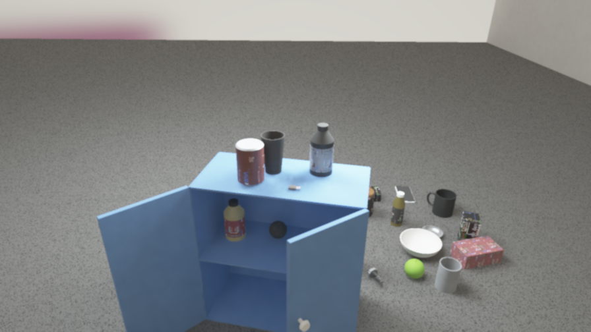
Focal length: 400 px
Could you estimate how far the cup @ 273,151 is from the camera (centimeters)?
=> 110 centimeters
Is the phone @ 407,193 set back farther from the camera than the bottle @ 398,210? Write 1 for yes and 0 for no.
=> 1
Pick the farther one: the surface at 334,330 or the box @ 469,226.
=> the box @ 469,226
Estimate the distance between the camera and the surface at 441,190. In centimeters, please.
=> 186 centimeters
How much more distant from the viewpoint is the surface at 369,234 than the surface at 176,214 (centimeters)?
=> 64 centimeters
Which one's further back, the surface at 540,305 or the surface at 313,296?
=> the surface at 540,305
